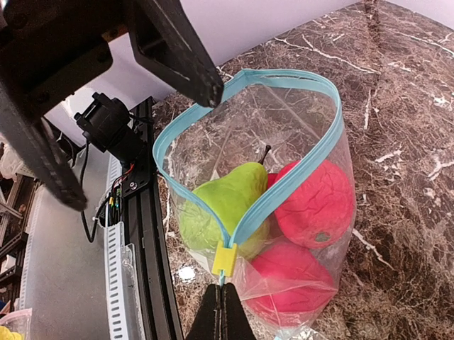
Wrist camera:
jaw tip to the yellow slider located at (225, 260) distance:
16 mm
